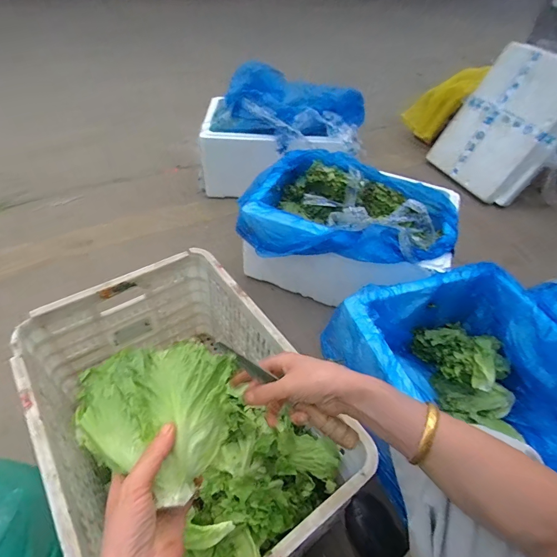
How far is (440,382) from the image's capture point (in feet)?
3.15

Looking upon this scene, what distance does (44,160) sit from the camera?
2016mm

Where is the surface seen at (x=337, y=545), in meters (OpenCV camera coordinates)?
(0.121, 0.549, 0.741)

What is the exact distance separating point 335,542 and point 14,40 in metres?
2.86

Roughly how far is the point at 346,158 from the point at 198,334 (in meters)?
0.76

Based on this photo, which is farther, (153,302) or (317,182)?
(317,182)

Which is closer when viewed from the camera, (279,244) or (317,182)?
(279,244)

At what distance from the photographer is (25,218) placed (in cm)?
164.0

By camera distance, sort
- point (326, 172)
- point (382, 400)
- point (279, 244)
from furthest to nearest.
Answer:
point (326, 172) > point (279, 244) > point (382, 400)

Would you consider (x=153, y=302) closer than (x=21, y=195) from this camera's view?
Yes

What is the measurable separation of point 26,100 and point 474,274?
2.41 m

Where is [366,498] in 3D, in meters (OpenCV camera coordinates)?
(0.190, 0.479, 0.783)

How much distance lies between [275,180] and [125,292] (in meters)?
0.66

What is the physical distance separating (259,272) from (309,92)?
86.4 cm

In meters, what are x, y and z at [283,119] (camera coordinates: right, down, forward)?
(0.021, -0.629, 1.428)

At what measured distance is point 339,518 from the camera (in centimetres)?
77.4

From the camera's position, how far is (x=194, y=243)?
4.444ft

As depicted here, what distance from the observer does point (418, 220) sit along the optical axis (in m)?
1.07

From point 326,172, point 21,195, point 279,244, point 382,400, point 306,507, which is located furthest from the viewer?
point 21,195

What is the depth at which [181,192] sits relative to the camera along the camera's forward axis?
1857 mm

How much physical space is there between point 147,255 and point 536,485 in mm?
1239

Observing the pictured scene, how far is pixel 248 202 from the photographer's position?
113.2cm

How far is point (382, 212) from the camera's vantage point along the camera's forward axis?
1194 millimetres
